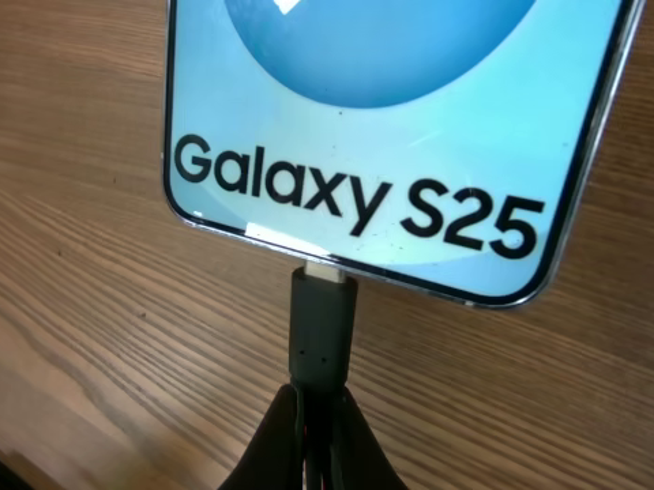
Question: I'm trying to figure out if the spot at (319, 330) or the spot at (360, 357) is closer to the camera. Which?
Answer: The spot at (319, 330), by the look of it.

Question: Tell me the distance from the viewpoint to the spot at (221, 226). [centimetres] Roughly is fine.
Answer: 8 centimeters or so.

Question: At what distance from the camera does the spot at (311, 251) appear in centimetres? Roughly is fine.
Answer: The camera is 7 centimeters from the spot at (311, 251).

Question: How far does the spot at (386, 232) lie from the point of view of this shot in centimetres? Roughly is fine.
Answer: 7 centimeters from the camera.

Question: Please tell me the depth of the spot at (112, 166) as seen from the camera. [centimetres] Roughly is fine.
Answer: It's about 34 centimeters away.

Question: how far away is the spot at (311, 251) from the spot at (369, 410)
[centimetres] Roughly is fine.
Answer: approx 20 centimeters

